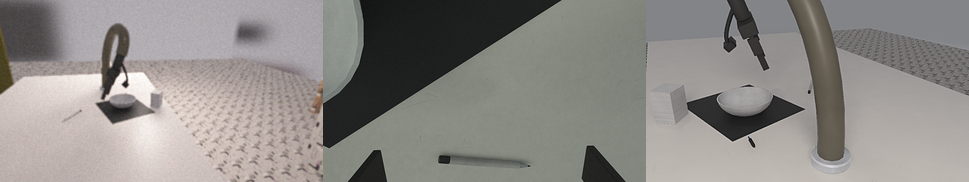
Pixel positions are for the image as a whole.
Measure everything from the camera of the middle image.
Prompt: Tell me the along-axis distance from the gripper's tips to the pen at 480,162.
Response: 155 millimetres

